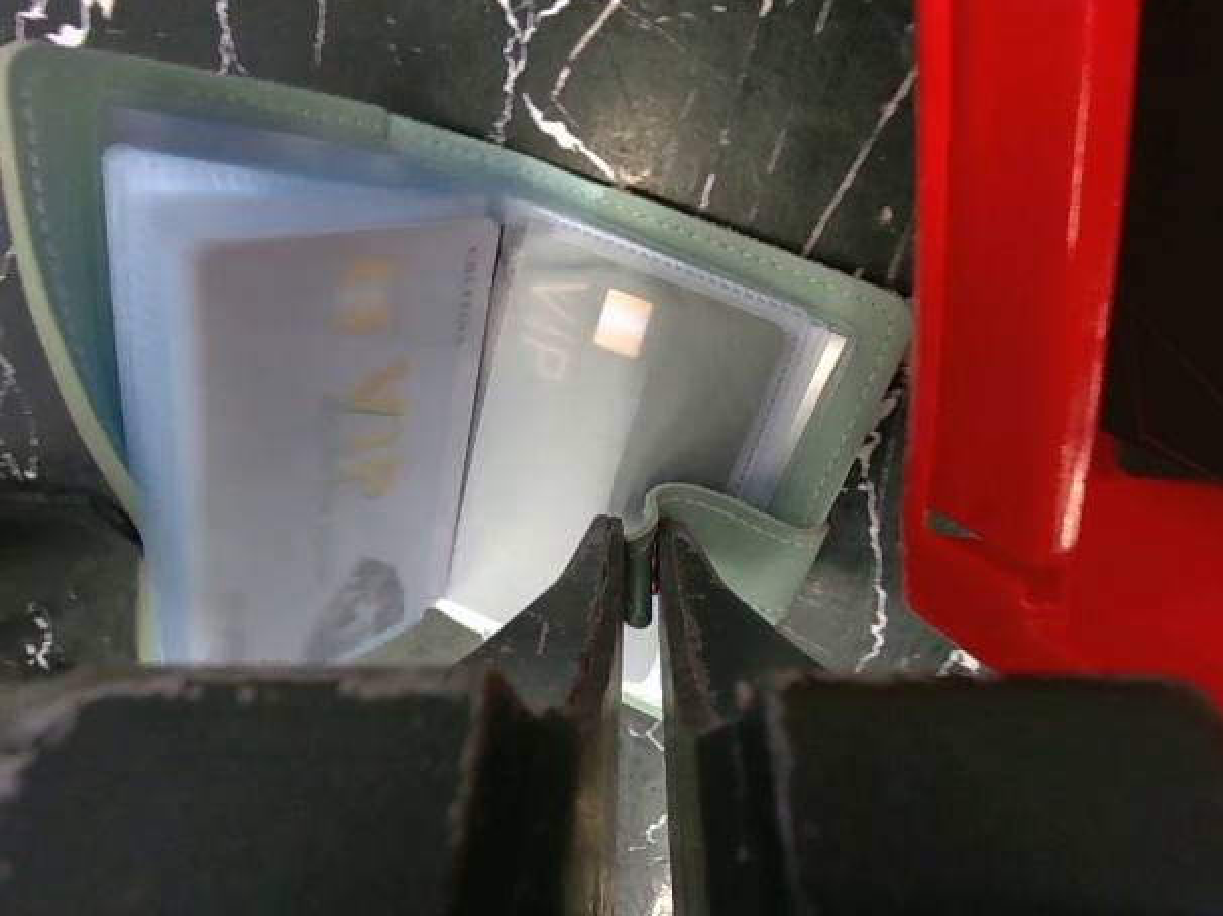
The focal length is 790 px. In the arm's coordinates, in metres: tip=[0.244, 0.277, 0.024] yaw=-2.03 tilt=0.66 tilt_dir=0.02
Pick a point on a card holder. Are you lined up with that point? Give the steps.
Card holder: at (65, 103)
Spot straight below the gripper: (644, 543)
Offset right in the image ≈ -0.061 m
Offset up in the image ≈ 0.075 m
Image right, in the arm's axes = (cos(yaw), sin(yaw)) = (cos(-2.03), sin(-2.03)) = (-0.443, -0.896)
Image up, in the arm's axes = (-sin(yaw), cos(yaw)) = (0.896, -0.443)
Move = offset right × image right + offset up × image up = -0.061 × (-0.443, -0.896) + 0.075 × (0.896, -0.443) = (0.094, 0.021) m
Target = tip + move = (0.244, 0.277) + (0.094, 0.021) = (0.338, 0.298) m
Length of the move = √(0.094² + 0.021²) = 0.096 m
Lined up (within 0.02 m)? 0.096 ≥ 0.02, so no
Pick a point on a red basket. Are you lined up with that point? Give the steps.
Red basket: at (1100, 571)
Spot straight below the gripper: (644, 543)
Offset right in the image ≈ 0.070 m
Offset up in the image ≈ 0.016 m (as if seen from straight overhead; perspective puts the point's pixel below the landing spot)
Image right, in the arm's axes = (cos(yaw), sin(yaw)) = (cos(-2.03), sin(-2.03)) = (-0.443, -0.896)
Image up, in the arm's axes = (-sin(yaw), cos(yaw)) = (0.896, -0.443)
Move = offset right × image right + offset up × image up = 0.070 × (-0.443, -0.896) + 0.016 × (0.896, -0.443) = (-0.017, -0.070) m
Target = tip + move = (0.244, 0.277) + (-0.017, -0.070) = (0.227, 0.207) m
Length of the move = √((-0.017)² + (-0.070)²) = 0.072 m
Lined up (within 0.02 m)? 0.072 ≥ 0.02, so no
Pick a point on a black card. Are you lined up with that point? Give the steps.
Black card: at (1199, 356)
Spot straight below the gripper: (644, 543)
Offset right in the image ≈ 0.079 m
Offset up in the image ≈ 0.043 m
Image right, in the arm's axes = (cos(yaw), sin(yaw)) = (cos(-2.03), sin(-2.03)) = (-0.443, -0.896)
Image up, in the arm's axes = (-sin(yaw), cos(yaw)) = (0.896, -0.443)
Move = offset right × image right + offset up × image up = 0.079 × (-0.443, -0.896) + 0.043 × (0.896, -0.443) = (0.004, -0.090) m
Target = tip + move = (0.244, 0.277) + (0.004, -0.090) = (0.248, 0.187) m
Length of the move = √(0.004² + (-0.090)²) = 0.090 m
Lined up (within 0.02 m)? 0.090 ≥ 0.02, so no
